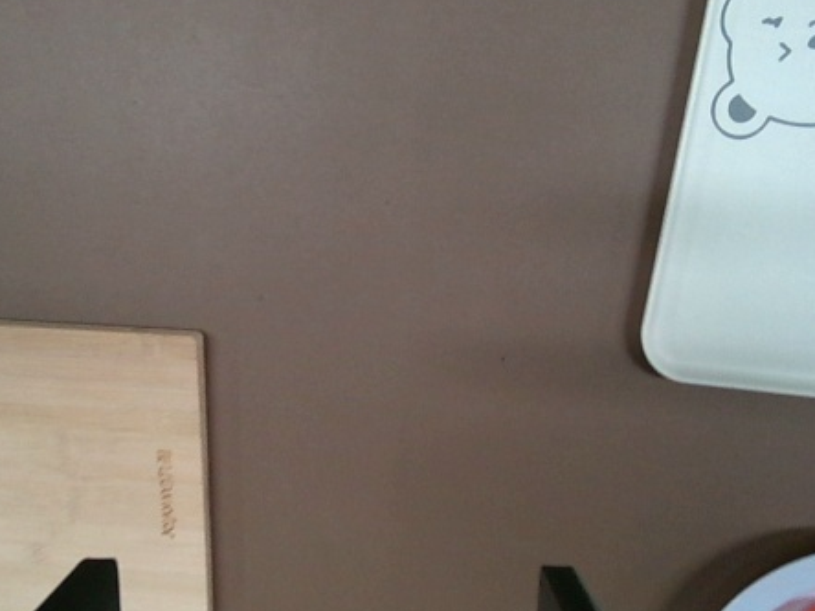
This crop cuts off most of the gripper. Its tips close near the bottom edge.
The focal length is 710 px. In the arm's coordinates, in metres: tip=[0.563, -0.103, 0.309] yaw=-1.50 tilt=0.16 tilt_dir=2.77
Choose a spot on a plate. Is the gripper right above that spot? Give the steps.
Plate: at (803, 281)
Where the gripper would land: (392, 319)
Error right in the picture ≈ 0.261 m
Error up in the picture ≈ 0.024 m
Picture right, in the arm's axes = (cos(yaw), sin(yaw)) = (cos(-1.50), sin(-1.50)) = (0.071, -0.997)
Picture up, in the arm's axes = (-sin(yaw), cos(yaw)) = (0.997, 0.071)
Move = error right * picture right + error up * picture up = 0.261 * (0.071, -0.997) + 0.024 * (0.997, 0.071) = (0.042, -0.259) m
Target = tip + move = (0.563, -0.103) + (0.042, -0.259) = (0.605, -0.362) m
Distance to move = sqrt(0.042^2 + (-0.259)^2) = 0.262 m
Lined up (within 0.02 m)? 0.262 >= 0.02, so no
